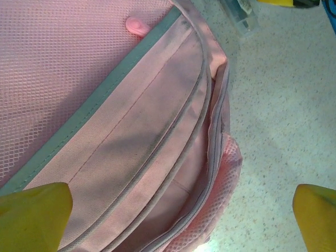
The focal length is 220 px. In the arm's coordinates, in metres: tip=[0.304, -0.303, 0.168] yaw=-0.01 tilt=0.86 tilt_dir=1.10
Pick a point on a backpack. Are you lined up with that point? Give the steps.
Backpack: at (195, 172)
Where the gripper would land if it went straight down: (135, 188)
Gap right in the picture ≈ 0.061 m
Gap up in the picture ≈ 0.012 m
Picture right, in the arm's axes = (cos(yaw), sin(yaw)) = (cos(-0.01), sin(-0.01)) = (1.000, -0.010)
Picture up, in the arm's axes = (-sin(yaw), cos(yaw)) = (0.010, 1.000)
Move = gap right × picture right + gap up × picture up = 0.061 × (1.000, -0.010) + 0.012 × (0.010, 1.000) = (0.061, 0.011) m
Goal = tip + move = (0.304, -0.303) + (0.061, 0.011) = (0.365, -0.292) m
Length of the move = √(0.061² + 0.011²) = 0.062 m
Lined up (within 0.02 m)? 0.062 ≥ 0.02, so no
